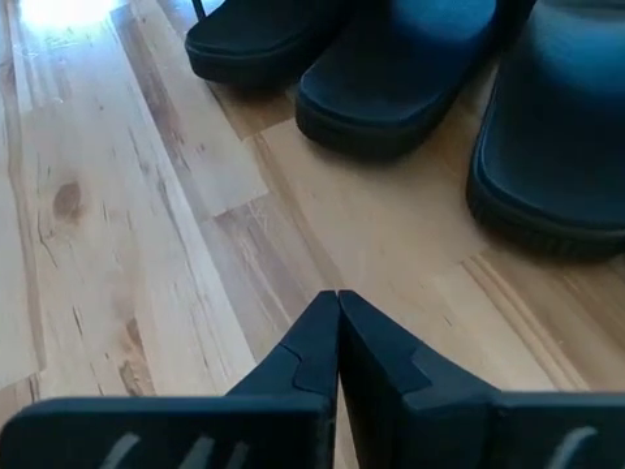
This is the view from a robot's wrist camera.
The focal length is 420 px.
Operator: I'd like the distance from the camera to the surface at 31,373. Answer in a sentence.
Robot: From the look of it, the surface at 31,373 is 0.186m from the camera.
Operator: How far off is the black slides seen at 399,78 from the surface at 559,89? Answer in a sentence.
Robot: The estimated distance from the black slides seen at 399,78 to the surface at 559,89 is 0.083m.
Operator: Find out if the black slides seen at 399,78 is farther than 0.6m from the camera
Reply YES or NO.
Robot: NO.
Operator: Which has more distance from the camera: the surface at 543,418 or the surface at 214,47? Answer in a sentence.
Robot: Between the surface at 543,418 and the surface at 214,47, the one that lies farther from the camera is the surface at 214,47.
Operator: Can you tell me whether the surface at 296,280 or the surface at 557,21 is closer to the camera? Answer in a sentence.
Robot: Checking the surface at 296,280 against the surface at 557,21, the one with less depth is the surface at 296,280.
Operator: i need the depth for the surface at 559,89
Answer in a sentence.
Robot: The distance between the lens and the surface at 559,89 is 0.224m.
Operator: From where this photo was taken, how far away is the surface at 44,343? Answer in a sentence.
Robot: In camera coordinates, the surface at 44,343 has a depth of 0.193m.
